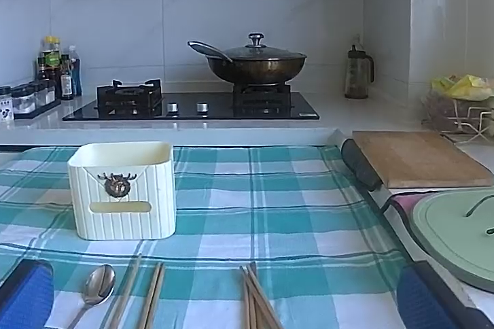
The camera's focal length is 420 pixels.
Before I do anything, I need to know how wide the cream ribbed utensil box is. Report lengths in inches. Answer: 6.2
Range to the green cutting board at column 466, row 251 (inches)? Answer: 16.3
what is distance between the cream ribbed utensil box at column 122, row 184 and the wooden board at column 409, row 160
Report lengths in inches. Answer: 20.0
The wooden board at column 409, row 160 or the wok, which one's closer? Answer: wooden board
